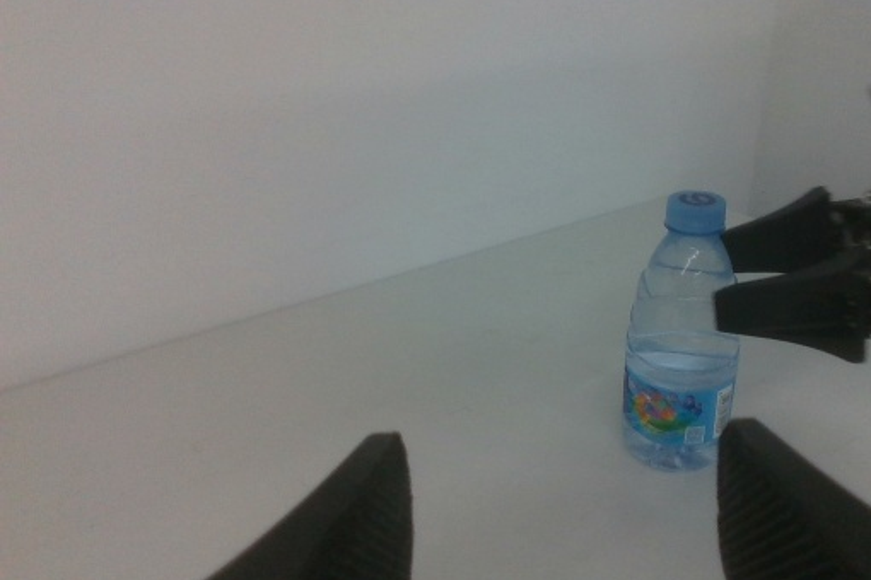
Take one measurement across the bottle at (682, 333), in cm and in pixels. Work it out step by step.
Actual size ≈ 17.0 cm
Edge pixels: (673, 470), (693, 191)
Size in the image = √((693 - 673)² + (470 - 191)²) = 280 px
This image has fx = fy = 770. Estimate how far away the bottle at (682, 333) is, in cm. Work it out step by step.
Depth = focal length × actual size / size in the image = 770 × 17.0 / 280 = 46.8 cm
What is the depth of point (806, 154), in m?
0.96
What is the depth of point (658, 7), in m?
0.81
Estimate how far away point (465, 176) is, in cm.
72.4
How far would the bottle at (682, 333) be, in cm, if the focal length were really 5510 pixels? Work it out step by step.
Depth = focal length × actual size / size in the image = 5510 × 17.0 / 280 = 334.5 cm
